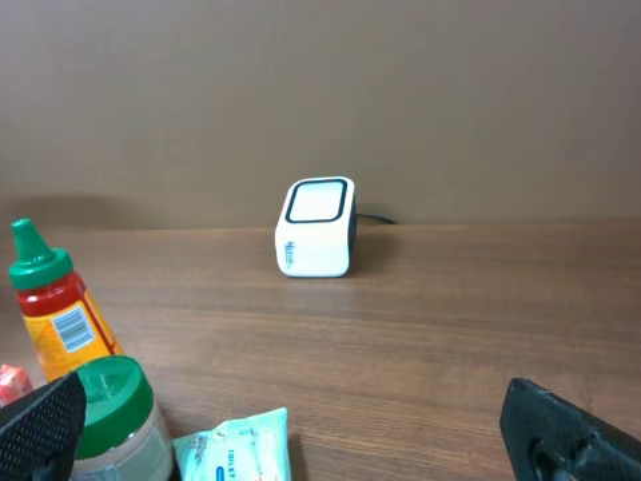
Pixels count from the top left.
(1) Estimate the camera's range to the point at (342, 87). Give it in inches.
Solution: 22.5 in.
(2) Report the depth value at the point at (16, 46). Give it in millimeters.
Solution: 664 mm.
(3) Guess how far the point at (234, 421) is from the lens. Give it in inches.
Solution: 11.8 in.
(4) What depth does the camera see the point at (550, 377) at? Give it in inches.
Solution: 13.3 in.
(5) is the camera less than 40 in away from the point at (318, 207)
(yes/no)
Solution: Yes.
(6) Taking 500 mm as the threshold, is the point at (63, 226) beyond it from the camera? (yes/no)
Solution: Yes.
